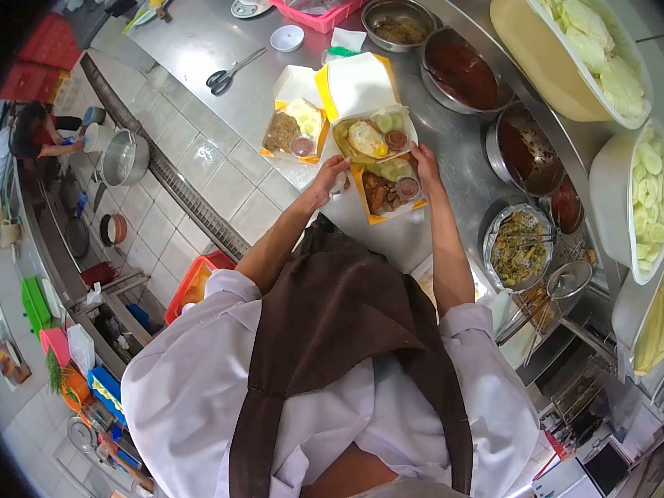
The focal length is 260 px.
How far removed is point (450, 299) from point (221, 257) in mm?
1495

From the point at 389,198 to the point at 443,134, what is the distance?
0.251 metres

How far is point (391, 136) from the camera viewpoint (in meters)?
0.559

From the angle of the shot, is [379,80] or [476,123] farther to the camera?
[476,123]

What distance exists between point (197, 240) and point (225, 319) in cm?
161.1

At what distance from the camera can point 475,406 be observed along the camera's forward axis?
0.583 feet

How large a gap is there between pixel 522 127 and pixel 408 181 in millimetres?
434

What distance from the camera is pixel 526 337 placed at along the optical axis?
683 millimetres

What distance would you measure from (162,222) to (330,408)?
1896mm

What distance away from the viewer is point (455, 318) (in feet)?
1.212

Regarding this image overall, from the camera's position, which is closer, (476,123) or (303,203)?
(303,203)

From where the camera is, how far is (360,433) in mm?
148

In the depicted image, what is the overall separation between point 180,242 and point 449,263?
1.737 metres

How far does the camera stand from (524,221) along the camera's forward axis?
0.579 meters

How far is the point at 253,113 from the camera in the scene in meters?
0.638

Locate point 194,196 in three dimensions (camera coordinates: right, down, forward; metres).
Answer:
(-0.970, -0.370, 1.582)

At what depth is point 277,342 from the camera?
0.215m

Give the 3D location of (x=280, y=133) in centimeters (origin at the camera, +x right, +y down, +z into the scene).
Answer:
(-13.8, -30.0, 61.0)

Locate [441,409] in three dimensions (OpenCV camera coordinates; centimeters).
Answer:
(9.3, 14.1, 17.6)

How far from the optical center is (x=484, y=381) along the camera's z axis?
0.193 m
